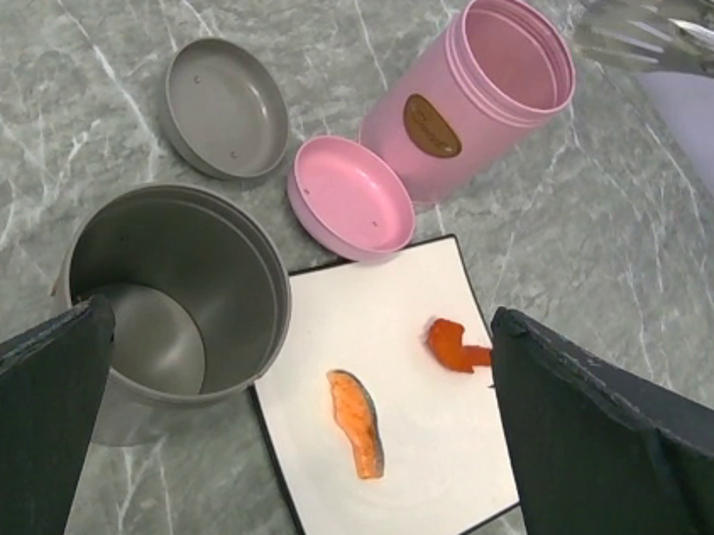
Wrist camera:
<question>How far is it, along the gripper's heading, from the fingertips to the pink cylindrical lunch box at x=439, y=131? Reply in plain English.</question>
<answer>The approach-axis offset between the TCP and the pink cylindrical lunch box at x=439, y=131 is 30.5 centimeters.</answer>
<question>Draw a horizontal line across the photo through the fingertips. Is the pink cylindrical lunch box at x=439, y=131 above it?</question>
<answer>Yes.</answer>
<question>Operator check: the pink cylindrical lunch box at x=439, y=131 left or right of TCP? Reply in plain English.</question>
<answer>With the gripper as reference, the pink cylindrical lunch box at x=439, y=131 sits to the right.</answer>
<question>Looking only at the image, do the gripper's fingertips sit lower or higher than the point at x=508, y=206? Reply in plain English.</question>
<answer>In the image, the gripper's fingertips appear lower than the point at x=508, y=206.</answer>
